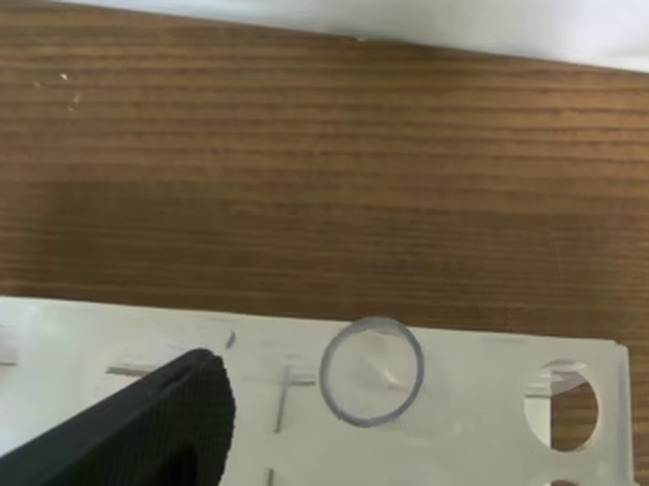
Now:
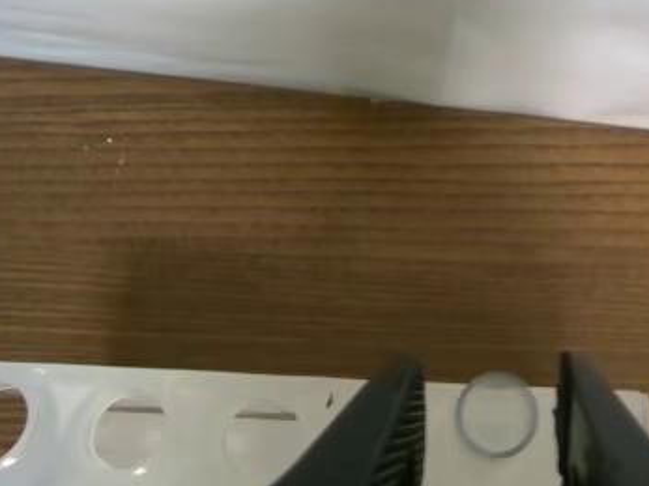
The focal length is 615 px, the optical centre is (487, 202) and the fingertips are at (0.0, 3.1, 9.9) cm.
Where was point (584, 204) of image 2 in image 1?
[591, 152]
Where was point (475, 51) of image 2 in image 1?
out of view
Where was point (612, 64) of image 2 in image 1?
out of view
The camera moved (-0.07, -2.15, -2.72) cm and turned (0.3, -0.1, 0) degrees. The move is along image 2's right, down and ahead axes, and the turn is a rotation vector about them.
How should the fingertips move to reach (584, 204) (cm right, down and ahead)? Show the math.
Same point in image 1: (591, 152)
Lens distortion: small
Without the rotation = (591, 152) rotated by (-0.3, 0.1, 0) degrees = (592, 155)
Parallax in y = 155 - 204 = -49 px
Pixels from centre = 155 - 202 = -47 px
Depth = (focal length × move down - pixels from centre × move ahead) / parallax = (615 × (-2.15) - (-47) × (-2.72)) / (-49) = (-1322.25 - 127.84) / (-49) = -1450.09 / (-49) = 29.6 cm
Right of the camera = (x - centre x) × depth / focal length = (584 - 487) × 29.6 / 615 = 4.7 cm
Down from the camera = (y - centre y) × depth / focal length = (204 - 202) × 29.6 / 615 = 0.1 cm
Offset = (right, down, depth) - fingertips = (4.7, 0.1, 29.6) - (0.0, 3.1, 9.9) = (4.7, -3.0, 19.7) cm
If I closed now, would that point be between the fingertips? no
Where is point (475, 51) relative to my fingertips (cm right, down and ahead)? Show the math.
Same point in image 1: out of view, so can't triangulate
Depth ≈ 27.7 cm
Right of the camera = (x - centre x) × depth / focal length = (475 - 487) × 27.7 / 615 = -0.5 cm
Down from the camera = (y - centre y) × depth / focal length = (51 - 202) × 27.7 / 615 = -6.8 cm
Offset = (right, down, depth) - fingertips = (-0.5, -6.8, 27.7) - (0.0, 3.1, 9.9) = (-0.5, -9.9, 17.8) cm
If I closed now, would that point be between the fingertips? no
